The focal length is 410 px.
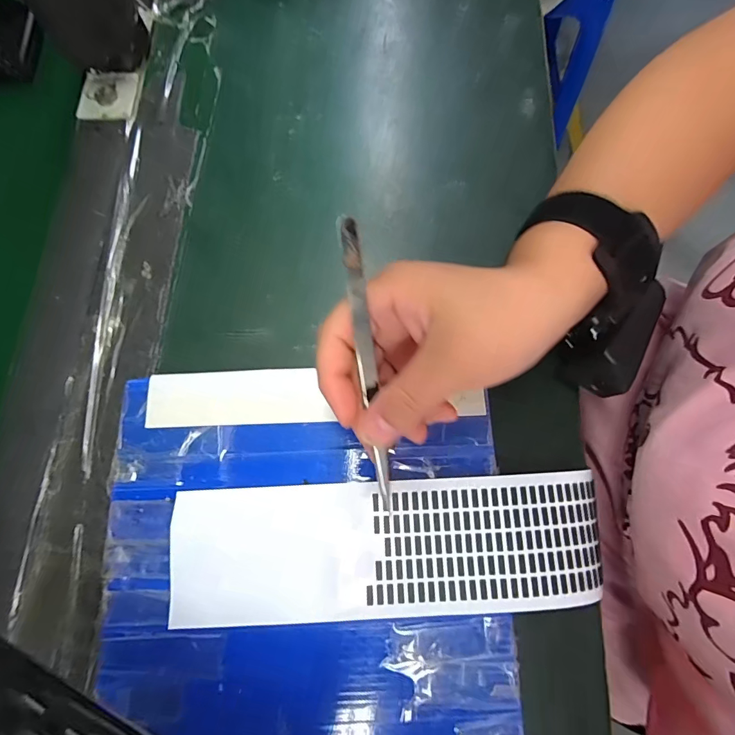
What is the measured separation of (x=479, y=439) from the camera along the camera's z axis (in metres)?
0.225

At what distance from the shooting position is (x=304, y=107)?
0.294 m

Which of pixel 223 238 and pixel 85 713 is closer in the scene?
pixel 85 713

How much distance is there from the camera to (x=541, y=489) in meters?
0.216

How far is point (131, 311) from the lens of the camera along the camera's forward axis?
0.255 metres

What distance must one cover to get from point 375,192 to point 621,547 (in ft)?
0.989

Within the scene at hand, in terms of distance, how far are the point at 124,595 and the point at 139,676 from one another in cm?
3.8

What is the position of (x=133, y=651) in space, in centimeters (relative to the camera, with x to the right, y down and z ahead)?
(-11.5, 13.9, 20.0)

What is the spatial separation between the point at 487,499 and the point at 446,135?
0.249m

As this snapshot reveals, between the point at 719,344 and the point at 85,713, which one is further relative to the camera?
the point at 719,344

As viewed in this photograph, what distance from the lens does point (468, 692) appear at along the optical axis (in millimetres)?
196

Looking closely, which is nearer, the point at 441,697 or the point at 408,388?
the point at 408,388

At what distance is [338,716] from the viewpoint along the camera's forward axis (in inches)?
7.56

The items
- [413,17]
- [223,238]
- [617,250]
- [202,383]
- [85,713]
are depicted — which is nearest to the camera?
[85,713]

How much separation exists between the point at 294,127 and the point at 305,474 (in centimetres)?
24.0

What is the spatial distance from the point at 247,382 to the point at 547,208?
186 mm

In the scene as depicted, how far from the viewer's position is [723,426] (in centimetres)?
18.3

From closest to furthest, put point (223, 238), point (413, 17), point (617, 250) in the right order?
point (617, 250) < point (223, 238) < point (413, 17)

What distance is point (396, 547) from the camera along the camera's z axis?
0.209 metres

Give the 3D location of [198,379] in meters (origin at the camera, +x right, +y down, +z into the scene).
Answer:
(-0.098, 0.007, 0.237)

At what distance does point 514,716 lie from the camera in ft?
0.634

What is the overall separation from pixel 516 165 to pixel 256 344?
0.698 feet

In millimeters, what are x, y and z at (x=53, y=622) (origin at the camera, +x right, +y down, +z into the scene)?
(-164, 133, 213)
